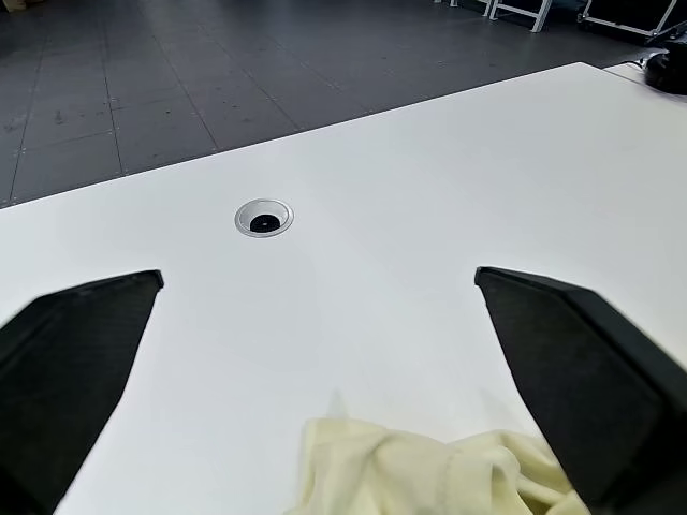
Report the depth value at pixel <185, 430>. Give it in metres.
0.210 metres
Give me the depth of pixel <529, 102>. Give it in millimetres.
551 millimetres
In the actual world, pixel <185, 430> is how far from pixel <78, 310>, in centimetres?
17.6 centimetres
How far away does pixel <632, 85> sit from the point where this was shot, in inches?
24.3 inches
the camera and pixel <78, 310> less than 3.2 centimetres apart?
No
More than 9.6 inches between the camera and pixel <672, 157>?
Yes
